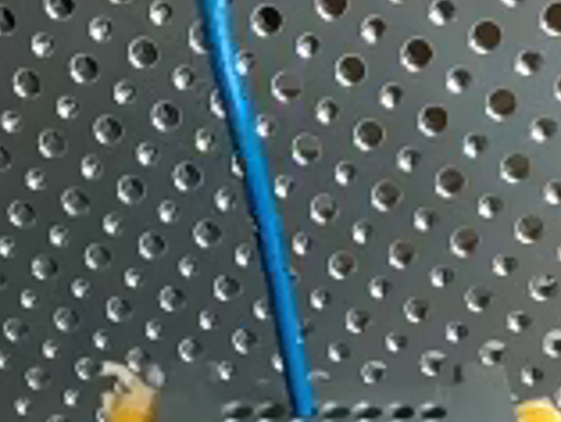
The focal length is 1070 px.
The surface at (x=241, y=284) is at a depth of 13.8in.
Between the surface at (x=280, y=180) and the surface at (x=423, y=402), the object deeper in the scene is the surface at (x=280, y=180).
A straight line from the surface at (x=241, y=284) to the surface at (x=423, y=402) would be 9.2in long.
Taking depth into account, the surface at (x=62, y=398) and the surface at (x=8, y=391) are 0.8in apart.
